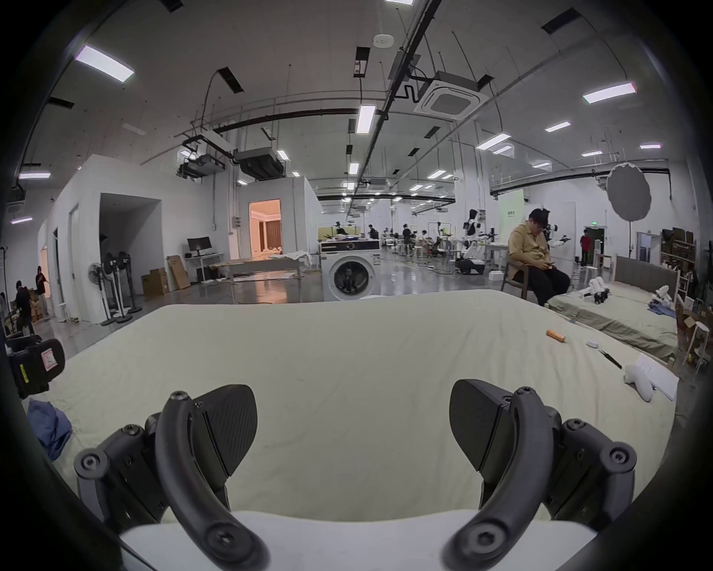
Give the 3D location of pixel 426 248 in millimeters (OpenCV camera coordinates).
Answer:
(2661, -1450, 7747)

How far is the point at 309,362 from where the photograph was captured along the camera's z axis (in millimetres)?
488

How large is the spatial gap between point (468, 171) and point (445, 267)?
11.643 feet

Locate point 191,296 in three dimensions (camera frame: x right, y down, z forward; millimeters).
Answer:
(-3402, 201, 3491)

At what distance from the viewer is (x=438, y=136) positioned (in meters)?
6.669

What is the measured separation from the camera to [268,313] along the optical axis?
2.728ft

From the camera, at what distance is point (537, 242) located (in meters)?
1.693

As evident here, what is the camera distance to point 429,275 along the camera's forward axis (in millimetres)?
4609

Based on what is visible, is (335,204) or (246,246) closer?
(246,246)

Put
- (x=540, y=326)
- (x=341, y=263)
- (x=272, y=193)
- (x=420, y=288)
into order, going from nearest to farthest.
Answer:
(x=540, y=326) < (x=341, y=263) < (x=420, y=288) < (x=272, y=193)

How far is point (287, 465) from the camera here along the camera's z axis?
0.216 metres

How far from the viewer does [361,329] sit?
663 mm

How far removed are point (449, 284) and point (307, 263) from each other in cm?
278.7

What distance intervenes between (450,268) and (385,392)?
18.967ft

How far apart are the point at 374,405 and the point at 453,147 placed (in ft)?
27.133

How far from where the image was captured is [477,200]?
5.945m

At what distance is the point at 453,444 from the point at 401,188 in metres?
9.101

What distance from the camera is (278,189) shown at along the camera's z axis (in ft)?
20.001

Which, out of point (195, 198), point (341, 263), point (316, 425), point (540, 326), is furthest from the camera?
point (195, 198)

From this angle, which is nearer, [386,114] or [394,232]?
[386,114]

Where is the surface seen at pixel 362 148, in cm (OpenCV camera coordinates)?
(23.2, -588.5, 780.4)

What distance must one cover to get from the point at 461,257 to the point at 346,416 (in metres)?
5.059

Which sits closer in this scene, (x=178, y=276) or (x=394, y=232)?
(x=178, y=276)
